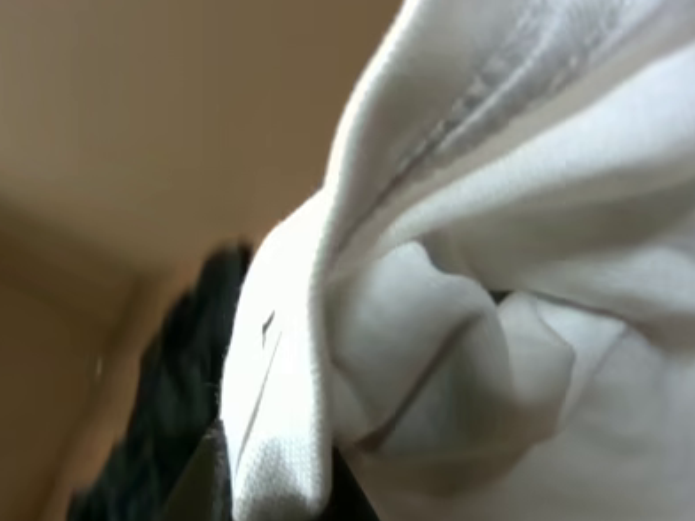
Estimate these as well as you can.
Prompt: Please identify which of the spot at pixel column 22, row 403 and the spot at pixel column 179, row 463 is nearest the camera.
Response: The spot at pixel column 179, row 463.

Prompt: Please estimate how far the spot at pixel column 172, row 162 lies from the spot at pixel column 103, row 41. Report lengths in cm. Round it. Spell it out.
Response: Eighteen centimetres.

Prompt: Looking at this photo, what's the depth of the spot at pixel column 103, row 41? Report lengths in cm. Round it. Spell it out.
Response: Forty-six centimetres.

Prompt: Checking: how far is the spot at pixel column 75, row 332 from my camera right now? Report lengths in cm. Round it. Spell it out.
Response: Ninety-five centimetres.

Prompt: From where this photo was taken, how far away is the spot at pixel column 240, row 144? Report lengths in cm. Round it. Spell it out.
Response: Fifty-seven centimetres.

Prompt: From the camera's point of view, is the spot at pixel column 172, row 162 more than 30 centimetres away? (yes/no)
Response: Yes.

